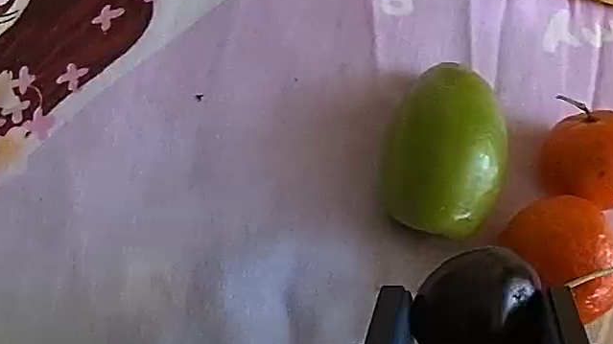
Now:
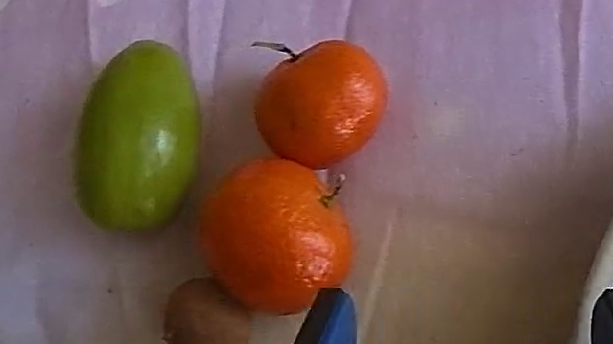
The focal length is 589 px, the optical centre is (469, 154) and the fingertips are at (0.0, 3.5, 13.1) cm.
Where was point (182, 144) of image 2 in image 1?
[497, 170]
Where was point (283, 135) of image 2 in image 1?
[587, 181]
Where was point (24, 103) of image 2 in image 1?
[292, 82]
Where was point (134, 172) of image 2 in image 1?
[457, 186]
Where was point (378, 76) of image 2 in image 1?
out of view
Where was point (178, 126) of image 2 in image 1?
[495, 152]
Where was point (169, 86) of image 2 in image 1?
[496, 116]
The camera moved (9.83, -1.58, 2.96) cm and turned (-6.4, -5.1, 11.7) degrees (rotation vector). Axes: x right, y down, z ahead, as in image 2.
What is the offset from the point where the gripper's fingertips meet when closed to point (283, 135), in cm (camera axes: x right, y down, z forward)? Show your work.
Match in image 1: (587, 181)
Lens distortion: small
Without the rotation = (587, 181) rotated by (6.4, 5.1, -11.7) degrees = (639, 85)
Disparity in x = 639 - 283 = 356 px
Pixels from centre = 639 - 469 = 170 px
Depth = (focal length * move right - pixels from centre * move ahead) / disparity = (589 * 9.83 - 170 * 2.96) / 356 = (5789.87 - 503.2) / 356 = 5286.67 / 356 = 14.9 cm
Right of the camera: about -4.9 cm
Down from the camera: about -0.5 cm
From the fingertips = (right, down, depth) - fingertips = (-4.9, -0.5, 14.9) - (0.0, 3.5, 13.1) = (-4.9, -4.0, 1.8) cm
Between the fingers? no
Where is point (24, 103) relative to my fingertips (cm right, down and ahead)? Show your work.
Match in image 1: (292, 82)
Lens distortion: too large to triangulate
Depth: about 15.0 cm
Right of the camera: about -14.4 cm
Down from the camera: about -1.7 cm
From the fingertips = (right, down, depth) - fingertips = (-14.4, -1.7, 15.0) - (0.0, 3.5, 13.1) = (-14.4, -5.2, 1.9) cm
Between the fingers? no
